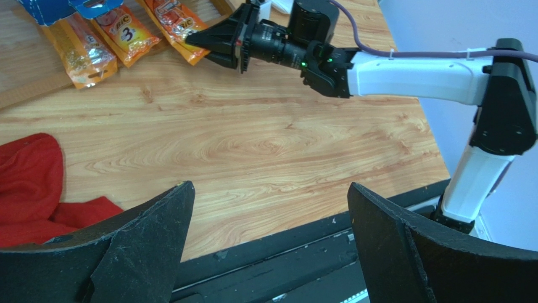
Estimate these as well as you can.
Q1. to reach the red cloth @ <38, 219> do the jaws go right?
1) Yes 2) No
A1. 2)

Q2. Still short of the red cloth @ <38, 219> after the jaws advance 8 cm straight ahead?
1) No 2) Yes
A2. 1)

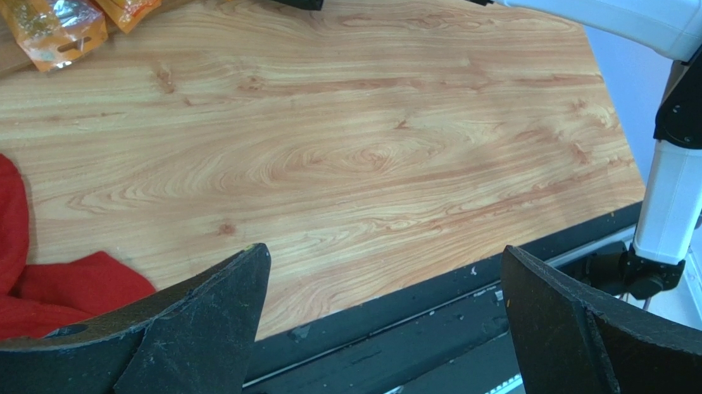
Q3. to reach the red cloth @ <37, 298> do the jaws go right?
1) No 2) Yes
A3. 1)

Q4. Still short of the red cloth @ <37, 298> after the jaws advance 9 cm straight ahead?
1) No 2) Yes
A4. 1)

